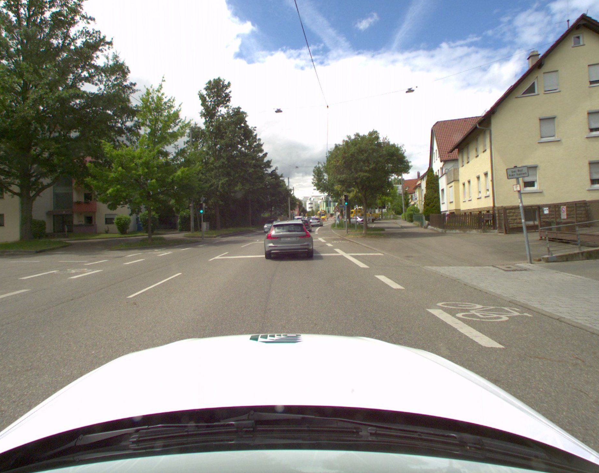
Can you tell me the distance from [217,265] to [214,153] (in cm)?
2399

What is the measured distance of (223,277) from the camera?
8.26m

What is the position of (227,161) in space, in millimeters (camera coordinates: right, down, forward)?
(-7542, -7622, 31217)

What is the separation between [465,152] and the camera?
2863 centimetres

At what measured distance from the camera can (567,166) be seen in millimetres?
20378

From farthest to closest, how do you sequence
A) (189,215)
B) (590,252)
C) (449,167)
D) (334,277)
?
(189,215) > (449,167) > (590,252) > (334,277)

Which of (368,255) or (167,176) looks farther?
(167,176)

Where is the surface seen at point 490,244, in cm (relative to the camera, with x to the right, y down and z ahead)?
(849, 32, 1507)

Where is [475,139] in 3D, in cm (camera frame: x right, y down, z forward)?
(1360, -758, 2550)

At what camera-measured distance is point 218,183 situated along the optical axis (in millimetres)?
30750

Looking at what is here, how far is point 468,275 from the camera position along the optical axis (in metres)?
8.42

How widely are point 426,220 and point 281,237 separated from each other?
34.7 m

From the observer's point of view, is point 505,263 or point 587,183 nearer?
point 505,263

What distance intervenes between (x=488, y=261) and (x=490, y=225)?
13.0 m

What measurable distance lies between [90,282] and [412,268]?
30.2ft

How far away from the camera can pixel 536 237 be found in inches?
659

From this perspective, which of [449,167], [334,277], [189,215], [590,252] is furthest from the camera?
[189,215]

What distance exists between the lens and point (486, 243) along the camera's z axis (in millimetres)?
15687

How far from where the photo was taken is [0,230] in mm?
27804

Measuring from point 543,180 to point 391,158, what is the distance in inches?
364

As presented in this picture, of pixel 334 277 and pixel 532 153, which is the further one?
pixel 532 153

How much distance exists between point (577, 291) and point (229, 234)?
29597mm

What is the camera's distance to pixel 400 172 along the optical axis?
21133mm
